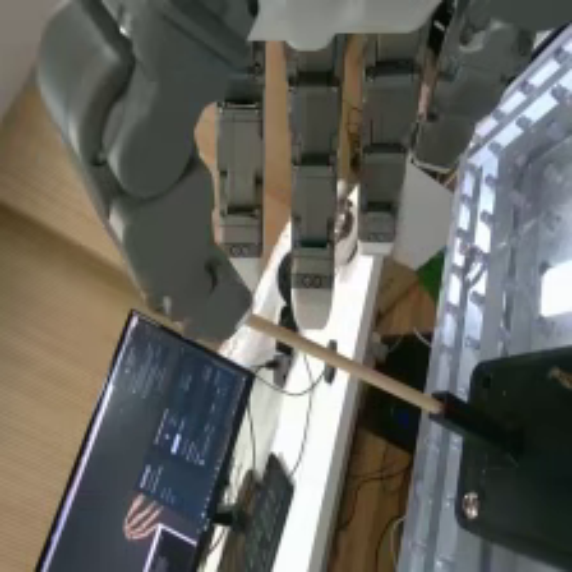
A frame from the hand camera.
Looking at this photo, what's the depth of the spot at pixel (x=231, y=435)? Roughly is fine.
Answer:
83 cm.
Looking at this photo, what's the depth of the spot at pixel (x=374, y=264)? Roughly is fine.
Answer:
61 cm.
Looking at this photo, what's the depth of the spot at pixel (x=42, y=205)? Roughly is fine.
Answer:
226 cm.
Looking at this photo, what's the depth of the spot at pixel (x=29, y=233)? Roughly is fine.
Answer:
237 cm.
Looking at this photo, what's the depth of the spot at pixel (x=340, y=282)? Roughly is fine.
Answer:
73 cm.
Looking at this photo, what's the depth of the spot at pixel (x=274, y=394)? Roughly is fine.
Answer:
96 cm.
